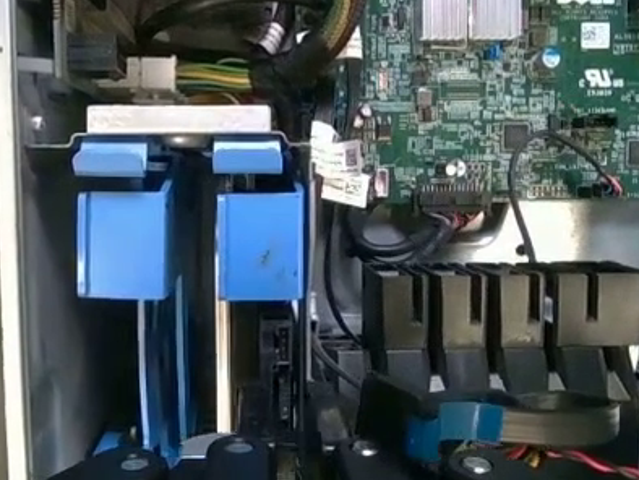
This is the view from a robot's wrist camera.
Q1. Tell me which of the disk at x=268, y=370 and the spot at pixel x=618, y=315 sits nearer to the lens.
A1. the disk at x=268, y=370

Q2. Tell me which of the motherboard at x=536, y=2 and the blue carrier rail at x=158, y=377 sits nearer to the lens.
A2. the blue carrier rail

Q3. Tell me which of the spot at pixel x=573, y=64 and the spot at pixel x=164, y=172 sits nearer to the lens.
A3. the spot at pixel x=164, y=172

